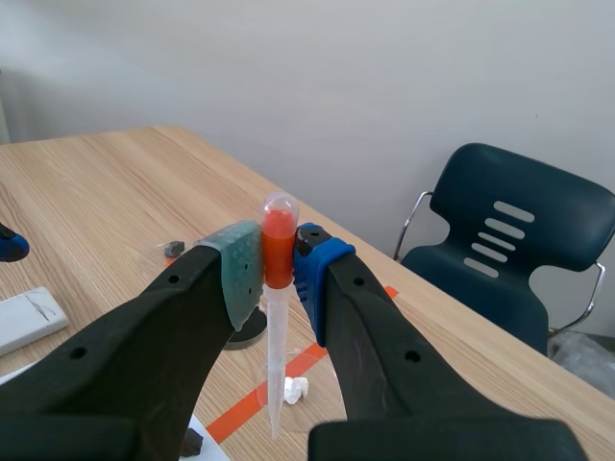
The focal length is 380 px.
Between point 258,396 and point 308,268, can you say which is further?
point 258,396

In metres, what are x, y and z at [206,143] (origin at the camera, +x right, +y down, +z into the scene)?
(-0.243, -0.192, 0.847)

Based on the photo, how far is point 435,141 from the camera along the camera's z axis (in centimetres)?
110.3

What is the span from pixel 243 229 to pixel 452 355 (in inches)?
17.52

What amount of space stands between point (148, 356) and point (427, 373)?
5.0 cm

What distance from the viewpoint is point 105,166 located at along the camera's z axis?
2.234ft

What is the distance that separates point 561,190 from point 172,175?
947mm

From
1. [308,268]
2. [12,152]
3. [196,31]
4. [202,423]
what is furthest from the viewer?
[196,31]

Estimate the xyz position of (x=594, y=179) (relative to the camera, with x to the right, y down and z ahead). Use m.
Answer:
(0.846, -0.149, 1.119)

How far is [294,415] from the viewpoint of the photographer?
0.369 meters

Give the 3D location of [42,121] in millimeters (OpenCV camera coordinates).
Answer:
(-810, -321, 1110)

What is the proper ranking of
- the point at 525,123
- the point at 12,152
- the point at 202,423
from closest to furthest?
1. the point at 202,423
2. the point at 12,152
3. the point at 525,123

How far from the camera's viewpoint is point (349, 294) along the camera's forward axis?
83 mm

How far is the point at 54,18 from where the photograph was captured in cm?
93.7

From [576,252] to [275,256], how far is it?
109.5 cm

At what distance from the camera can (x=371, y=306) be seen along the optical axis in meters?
0.078

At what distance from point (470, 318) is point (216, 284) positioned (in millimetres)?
527

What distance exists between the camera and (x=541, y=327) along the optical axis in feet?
3.332

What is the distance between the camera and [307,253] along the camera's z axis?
0.105 meters

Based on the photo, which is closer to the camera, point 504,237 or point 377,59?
point 377,59

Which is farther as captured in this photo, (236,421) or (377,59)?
(377,59)

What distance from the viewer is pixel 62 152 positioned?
27.28 inches

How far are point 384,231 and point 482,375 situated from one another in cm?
84.6
